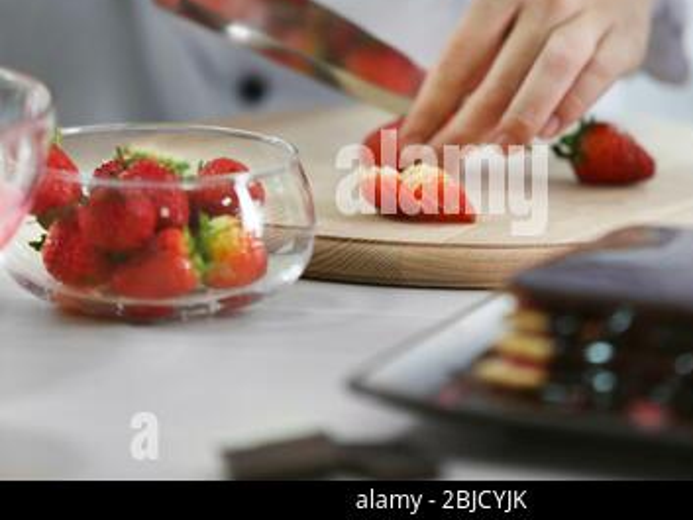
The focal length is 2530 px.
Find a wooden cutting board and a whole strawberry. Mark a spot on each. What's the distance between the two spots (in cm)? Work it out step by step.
Wooden cutting board: pixel (574, 208), depth ≈ 102.2 cm
Whole strawberry: pixel (605, 156), depth ≈ 105.4 cm
Gap in the image plane ≈ 2.7 cm
Depth gap = 105.4 − 102.2 = 3.2 cm
Distance = √(gap in the image plane² + depth gap²) = √(2.7² + 3.2²) = 4.2 cm
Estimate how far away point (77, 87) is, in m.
1.296
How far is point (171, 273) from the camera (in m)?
0.868
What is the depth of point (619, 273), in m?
0.786
